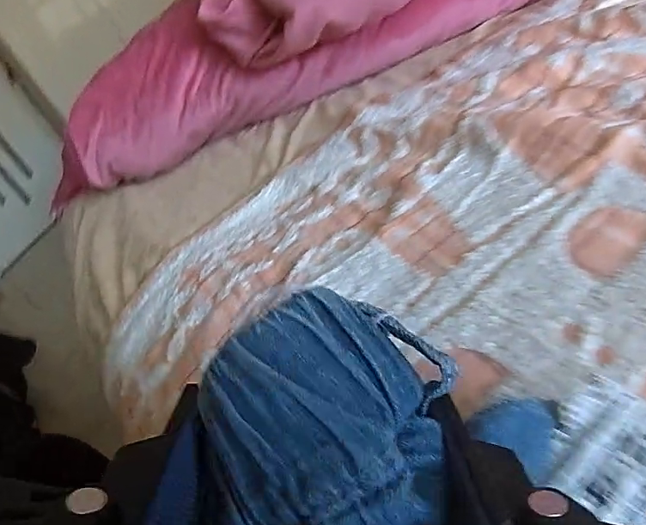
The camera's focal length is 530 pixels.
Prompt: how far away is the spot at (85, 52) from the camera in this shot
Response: 1932 mm

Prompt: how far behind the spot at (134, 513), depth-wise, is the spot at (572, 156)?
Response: 242 mm

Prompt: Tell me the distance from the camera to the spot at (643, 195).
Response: 268 mm

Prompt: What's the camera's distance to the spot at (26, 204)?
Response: 2547 mm

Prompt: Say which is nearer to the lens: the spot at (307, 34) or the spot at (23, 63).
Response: the spot at (307, 34)

